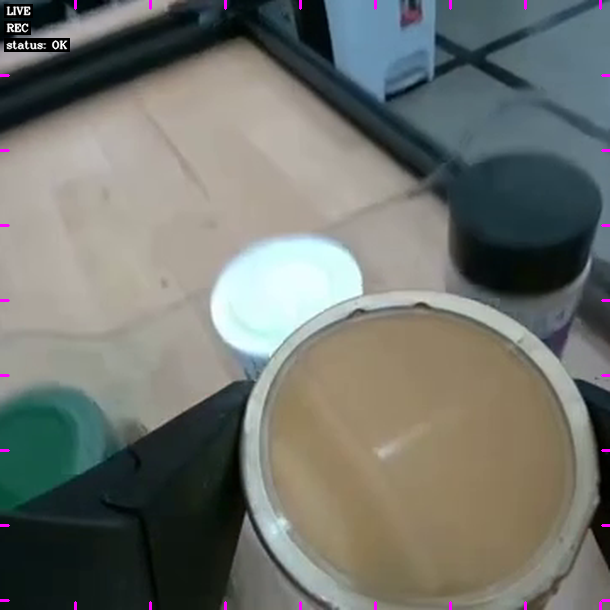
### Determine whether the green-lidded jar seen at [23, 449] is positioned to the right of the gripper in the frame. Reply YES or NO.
NO

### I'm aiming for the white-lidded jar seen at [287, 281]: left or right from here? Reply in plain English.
The answer is left.

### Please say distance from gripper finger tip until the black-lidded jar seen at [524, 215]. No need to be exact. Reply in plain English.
About 8 cm.

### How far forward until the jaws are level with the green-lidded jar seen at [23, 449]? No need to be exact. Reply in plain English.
2 cm more.

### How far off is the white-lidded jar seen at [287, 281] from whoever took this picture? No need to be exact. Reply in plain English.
I'd estimate 16 cm.

